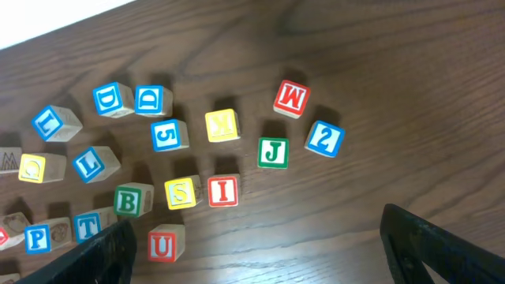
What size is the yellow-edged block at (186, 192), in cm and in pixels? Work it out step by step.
Actual span ≈ 3.5 cm
Opposite edges: (167, 196), (200, 190)
Span in the image = √((200 − 167)² + (196 − 190)²) = 34 px
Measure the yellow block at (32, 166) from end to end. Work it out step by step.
Actual span ≈ 3.1 cm
Opposite edges: (30, 182), (34, 154)
Span in the image = √((34 − 30)² + (182 − 154)²) = 28 px
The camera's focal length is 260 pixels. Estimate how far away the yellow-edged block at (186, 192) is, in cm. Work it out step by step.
Distance = focal length × actual span ÷ span in the image = 260 × 3.5 ÷ 34 = 26.8 cm
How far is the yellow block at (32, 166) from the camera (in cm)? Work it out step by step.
Distance = focal length × actual span ÷ span in the image = 260 × 3.1 ÷ 28 = 28.8 cm
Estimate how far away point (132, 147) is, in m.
0.31
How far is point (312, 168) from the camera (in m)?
0.28
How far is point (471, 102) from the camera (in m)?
0.27
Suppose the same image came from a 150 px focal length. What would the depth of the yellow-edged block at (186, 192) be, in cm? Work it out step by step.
Distance = focal length × actual span ÷ span in the image = 150 × 3.5 ÷ 34 = 15.4 cm
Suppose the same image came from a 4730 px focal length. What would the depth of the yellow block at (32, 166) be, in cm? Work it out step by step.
Distance = focal length × actual span ÷ span in the image = 4730 × 3.1 ÷ 28 = 523.7 cm
